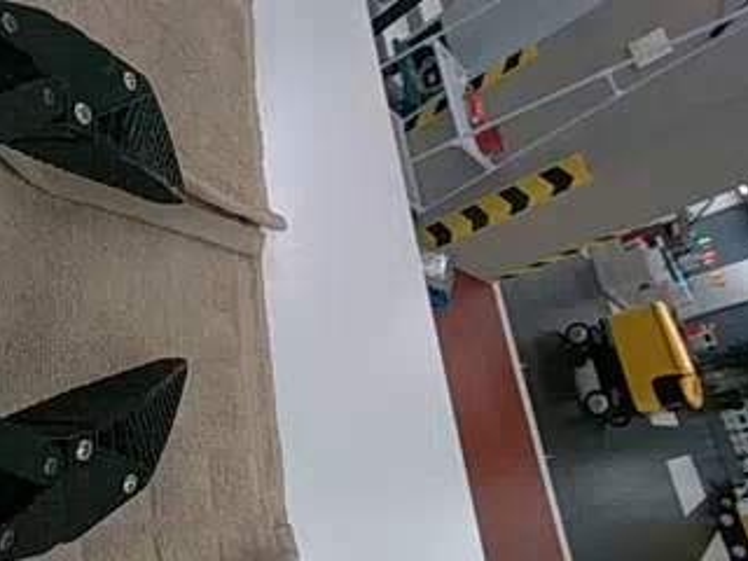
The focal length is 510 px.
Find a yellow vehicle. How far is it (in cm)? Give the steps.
Location: (634, 347)
Opposite edges: (621, 314), (647, 413)
Span in the image = √((647 - 621)² + (413 - 314)²) = 102 px
Physical span ≈ 71.0 cm
Distance from the camera = focal length · physical span / span in the image = 510 · 71.0 / 102 = 355.0 cm
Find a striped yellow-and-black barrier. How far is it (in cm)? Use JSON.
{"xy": [548, 183], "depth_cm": 211.0}
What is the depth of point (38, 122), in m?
0.138
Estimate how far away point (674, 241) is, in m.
9.906
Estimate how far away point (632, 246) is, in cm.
638.1
